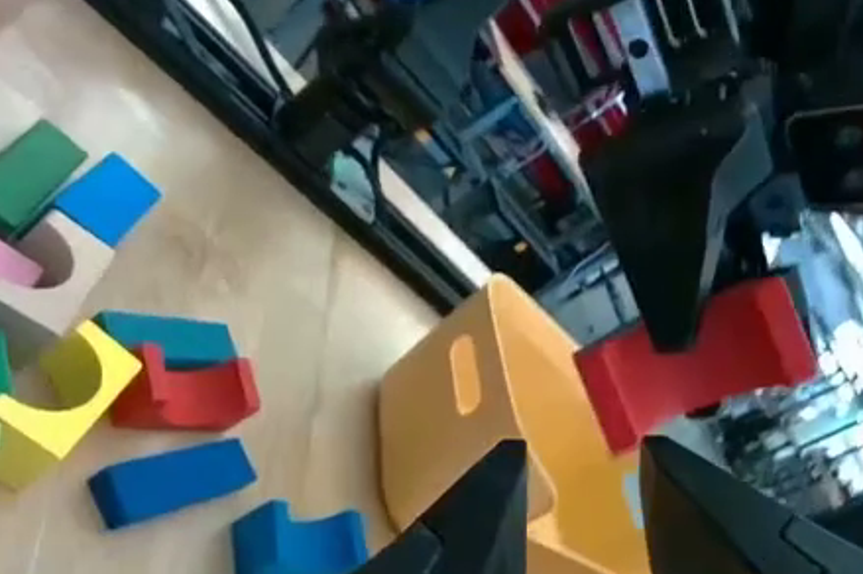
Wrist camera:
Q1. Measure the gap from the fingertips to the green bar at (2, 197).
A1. 29.5 cm

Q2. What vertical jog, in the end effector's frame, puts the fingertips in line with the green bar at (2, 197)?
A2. up: 2.1 cm

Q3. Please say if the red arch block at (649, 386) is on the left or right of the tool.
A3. right

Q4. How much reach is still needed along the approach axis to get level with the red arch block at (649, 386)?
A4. 7.6 cm

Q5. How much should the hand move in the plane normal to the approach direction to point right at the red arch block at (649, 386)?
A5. right: 2.8 cm, down: 2.1 cm

